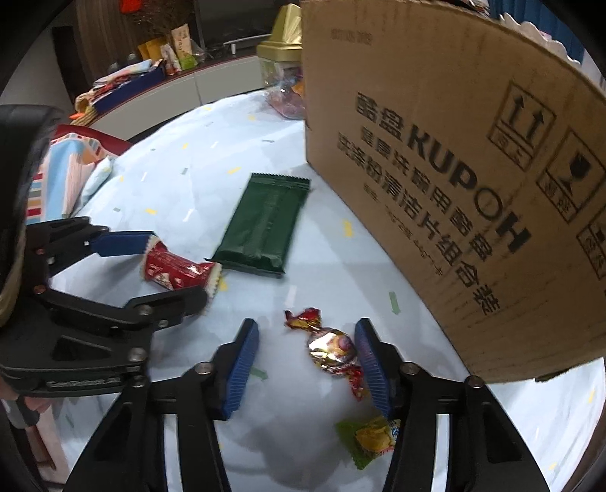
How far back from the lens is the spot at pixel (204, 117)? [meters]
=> 0.282
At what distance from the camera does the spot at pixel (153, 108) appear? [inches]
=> 29.1
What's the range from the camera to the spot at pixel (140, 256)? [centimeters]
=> 16.1
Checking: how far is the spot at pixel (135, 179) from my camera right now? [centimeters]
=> 21.7
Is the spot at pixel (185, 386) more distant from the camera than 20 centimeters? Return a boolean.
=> False
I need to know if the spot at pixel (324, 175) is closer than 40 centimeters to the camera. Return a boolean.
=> True
